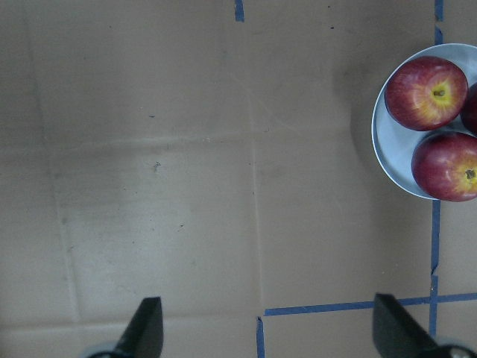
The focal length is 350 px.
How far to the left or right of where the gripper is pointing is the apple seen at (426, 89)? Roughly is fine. Right by 18 centimeters
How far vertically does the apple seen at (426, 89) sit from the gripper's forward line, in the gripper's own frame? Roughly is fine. Up by 13 centimeters
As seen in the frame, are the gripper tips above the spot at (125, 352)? Yes
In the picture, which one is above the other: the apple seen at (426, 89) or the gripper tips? The apple seen at (426, 89)
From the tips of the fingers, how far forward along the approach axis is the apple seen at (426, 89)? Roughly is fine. 21 centimeters
